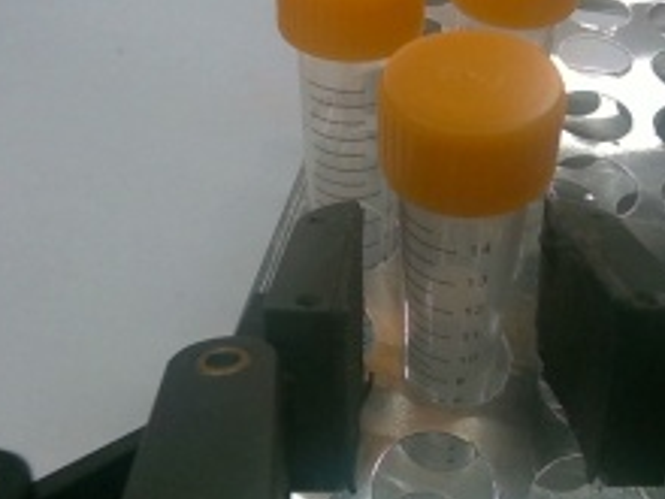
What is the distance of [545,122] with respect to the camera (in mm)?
66

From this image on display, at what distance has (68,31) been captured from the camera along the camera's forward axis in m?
0.300

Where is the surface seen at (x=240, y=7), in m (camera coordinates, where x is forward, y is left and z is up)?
(0.312, 0.041, 0.112)

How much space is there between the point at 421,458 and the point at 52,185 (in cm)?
19.3

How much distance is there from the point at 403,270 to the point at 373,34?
0.032m

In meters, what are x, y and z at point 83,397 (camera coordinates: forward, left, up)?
(0.190, 0.069, -0.042)

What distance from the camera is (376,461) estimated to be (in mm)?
93

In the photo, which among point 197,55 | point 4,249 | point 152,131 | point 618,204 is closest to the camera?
point 618,204

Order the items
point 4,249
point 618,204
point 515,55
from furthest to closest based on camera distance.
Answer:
point 4,249
point 618,204
point 515,55

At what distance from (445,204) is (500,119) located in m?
0.011

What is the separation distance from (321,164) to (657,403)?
0.058 m

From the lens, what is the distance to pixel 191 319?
0.674 feet

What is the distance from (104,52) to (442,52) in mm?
254

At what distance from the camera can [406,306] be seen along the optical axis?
86mm

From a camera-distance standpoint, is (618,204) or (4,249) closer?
(618,204)

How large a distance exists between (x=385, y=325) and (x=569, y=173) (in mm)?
61

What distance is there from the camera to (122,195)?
0.783 feet

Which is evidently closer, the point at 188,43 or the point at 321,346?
the point at 321,346

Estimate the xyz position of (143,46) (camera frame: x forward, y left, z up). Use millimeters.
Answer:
(293, 80, 87)

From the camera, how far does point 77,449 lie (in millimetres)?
181

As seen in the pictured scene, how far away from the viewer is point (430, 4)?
18.3cm

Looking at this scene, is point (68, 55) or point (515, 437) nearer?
point (515, 437)

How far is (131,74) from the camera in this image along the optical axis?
282mm
